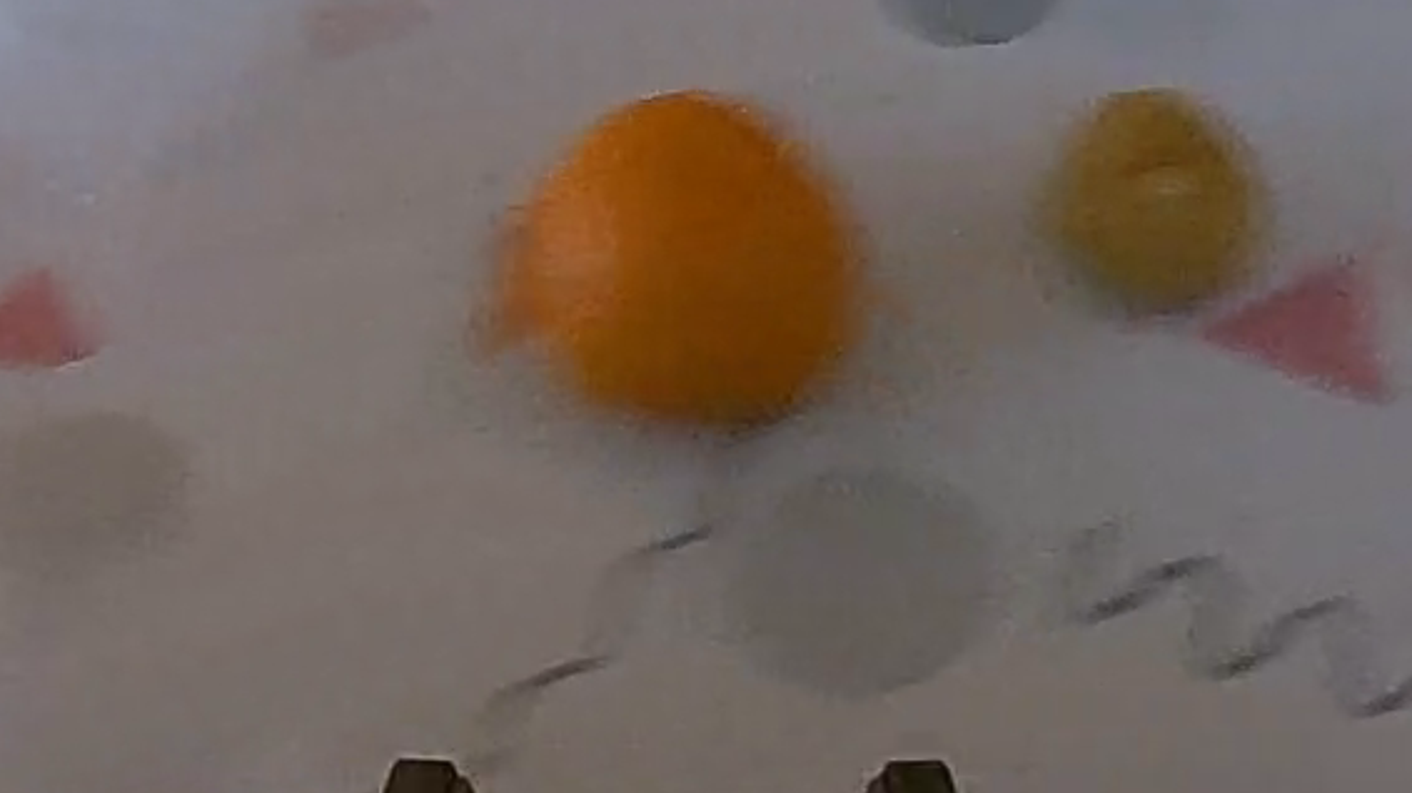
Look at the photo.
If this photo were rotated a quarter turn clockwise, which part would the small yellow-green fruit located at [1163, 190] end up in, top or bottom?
bottom

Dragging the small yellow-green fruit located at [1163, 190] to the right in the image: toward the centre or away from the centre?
away from the centre

